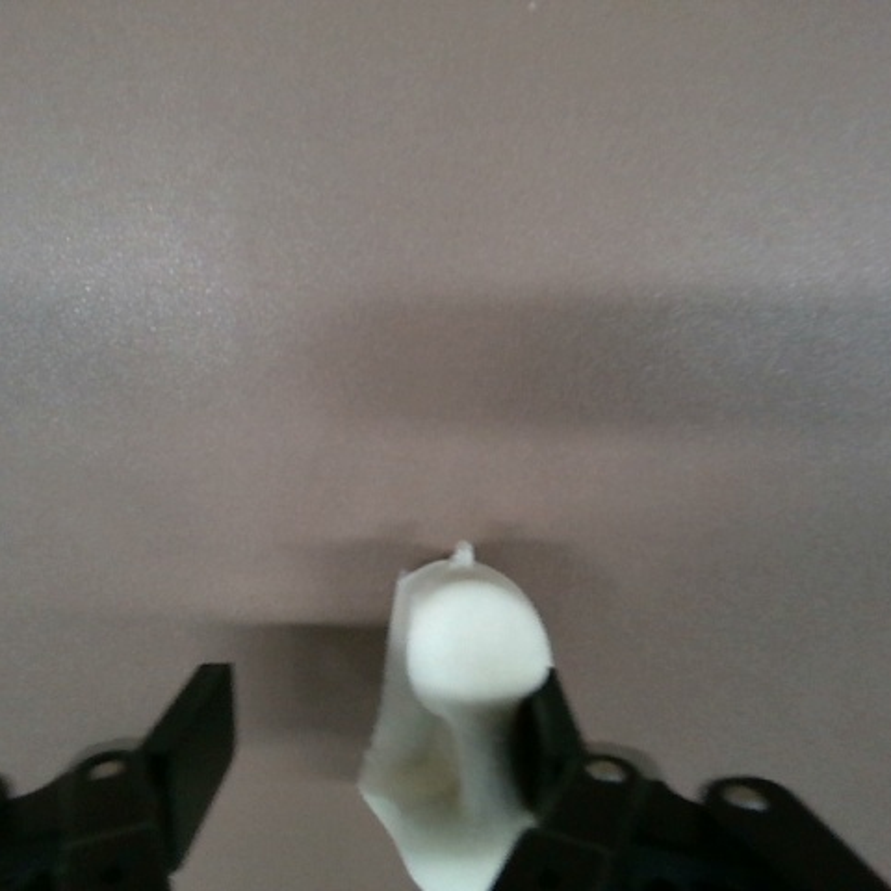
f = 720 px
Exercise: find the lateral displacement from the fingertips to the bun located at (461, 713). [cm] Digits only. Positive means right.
1.8
